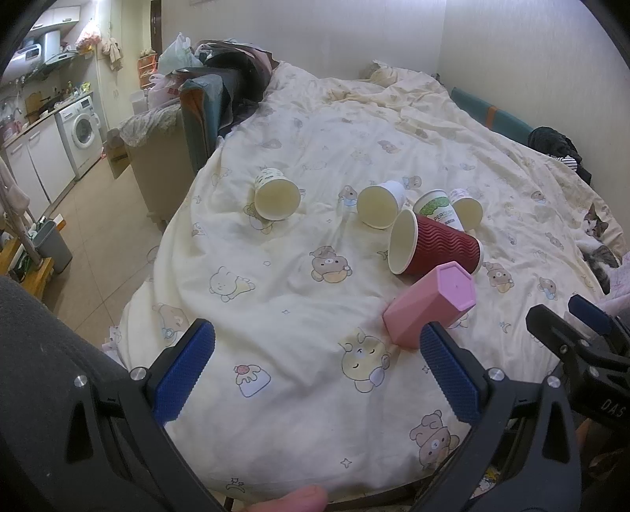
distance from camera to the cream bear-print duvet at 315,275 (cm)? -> 30.4
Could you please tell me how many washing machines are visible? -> One washing machine
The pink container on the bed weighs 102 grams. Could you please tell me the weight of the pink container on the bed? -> The pink container on the bed weighs 102 grams.
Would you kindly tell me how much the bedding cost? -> I'm sorry, but the photo doesn't show what the bedding cost.
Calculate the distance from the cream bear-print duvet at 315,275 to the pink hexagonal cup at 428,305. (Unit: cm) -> 15.1
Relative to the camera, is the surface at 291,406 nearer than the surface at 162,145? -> yes
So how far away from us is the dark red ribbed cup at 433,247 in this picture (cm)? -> 27.1
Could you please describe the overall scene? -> A bed with a cream, cartoon-patterned cover fills most of the view, with several cups lying on it. Dark gripper jaws with blue pads reach in from the bottom of the photo. In the background on the left, there is a tiled floor leading to a kitchen area with white cabinets and a washing machine.
